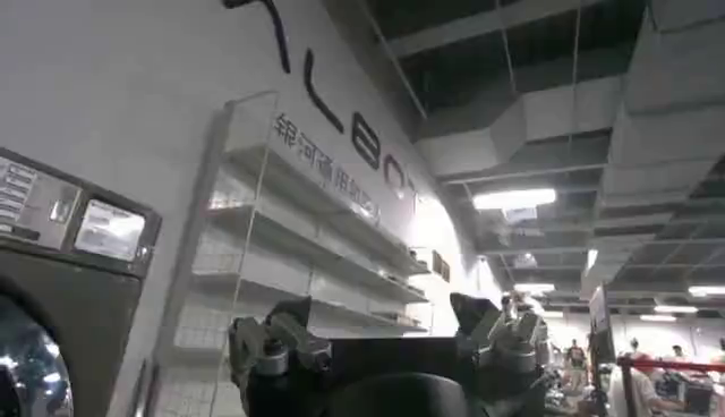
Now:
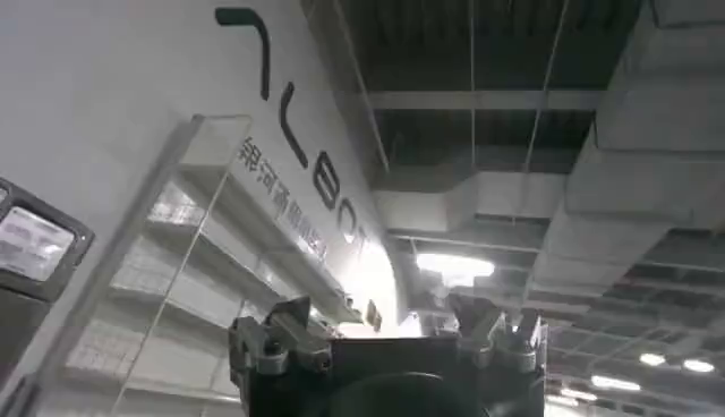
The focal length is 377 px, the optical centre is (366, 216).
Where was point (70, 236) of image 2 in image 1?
[141, 219]
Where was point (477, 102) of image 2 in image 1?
[506, 19]
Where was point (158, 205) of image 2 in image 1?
[214, 194]
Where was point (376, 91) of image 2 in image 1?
[395, 37]
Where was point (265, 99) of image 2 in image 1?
[288, 71]
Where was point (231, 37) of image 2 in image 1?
[241, 18]
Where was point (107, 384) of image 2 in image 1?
[212, 357]
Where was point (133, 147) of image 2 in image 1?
[179, 146]
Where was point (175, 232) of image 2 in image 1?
[234, 216]
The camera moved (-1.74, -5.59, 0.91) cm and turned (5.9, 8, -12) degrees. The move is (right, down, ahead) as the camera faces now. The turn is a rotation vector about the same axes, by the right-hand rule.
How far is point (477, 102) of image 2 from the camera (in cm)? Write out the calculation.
Same point in image 1: (506, 19)
Lens distortion: small
With the camera's turn undone = (506, 19) rotated by (-5.9, -8, 12) degrees = (475, 98)
Parallax in y = 98 − 102 = -4 px, too small to triangulate
Estimated depth ≈ 424.6 cm
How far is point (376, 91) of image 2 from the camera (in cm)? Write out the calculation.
Same point in image 1: (395, 37)
Lens distortion: small
With the camera's turn undone = (395, 37) rotated by (-5.9, -8, 12) degrees = (373, 87)
Parallax in y = 87 − 91 = -4 px, too small to triangulate
Estimated depth ≈ 451.9 cm
